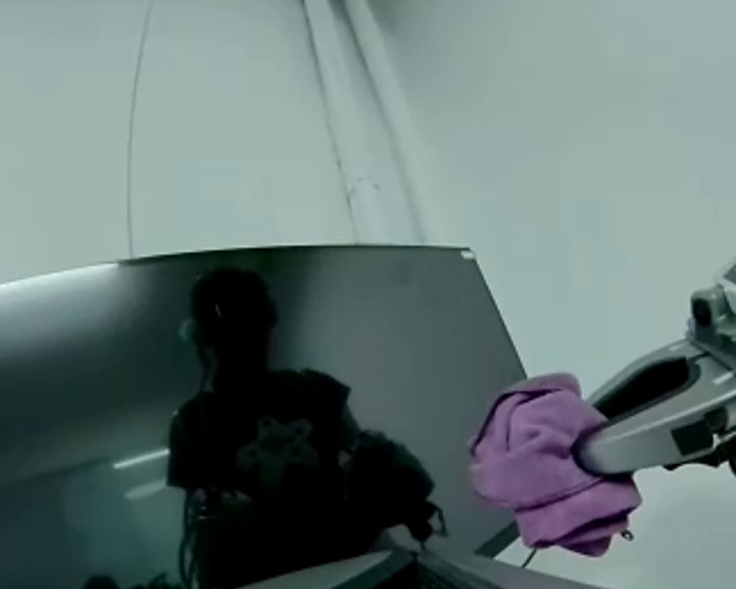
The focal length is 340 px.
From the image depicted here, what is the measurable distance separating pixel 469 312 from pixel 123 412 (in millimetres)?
376

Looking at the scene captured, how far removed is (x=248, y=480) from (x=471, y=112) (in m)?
1.23

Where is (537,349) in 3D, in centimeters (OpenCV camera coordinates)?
(48.4, 14.3, 89.9)

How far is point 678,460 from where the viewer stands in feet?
0.41

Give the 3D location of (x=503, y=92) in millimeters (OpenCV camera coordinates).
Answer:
(404, -669, 1019)

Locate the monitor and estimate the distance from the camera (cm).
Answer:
(176, 415), 23.7 cm

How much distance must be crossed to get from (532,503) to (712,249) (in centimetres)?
84.4

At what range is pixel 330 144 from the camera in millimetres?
1015

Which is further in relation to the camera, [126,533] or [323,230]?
[323,230]

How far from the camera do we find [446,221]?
40.25 inches

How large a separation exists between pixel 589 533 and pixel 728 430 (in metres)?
0.11

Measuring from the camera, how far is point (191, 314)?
0.28 metres

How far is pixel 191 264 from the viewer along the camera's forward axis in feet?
1.00

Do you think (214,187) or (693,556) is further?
(214,187)

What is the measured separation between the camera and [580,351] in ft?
2.64

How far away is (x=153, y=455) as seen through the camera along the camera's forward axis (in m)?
0.21

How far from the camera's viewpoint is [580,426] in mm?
170

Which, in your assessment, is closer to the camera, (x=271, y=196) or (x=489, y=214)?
(x=271, y=196)

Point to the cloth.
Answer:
[544,465]
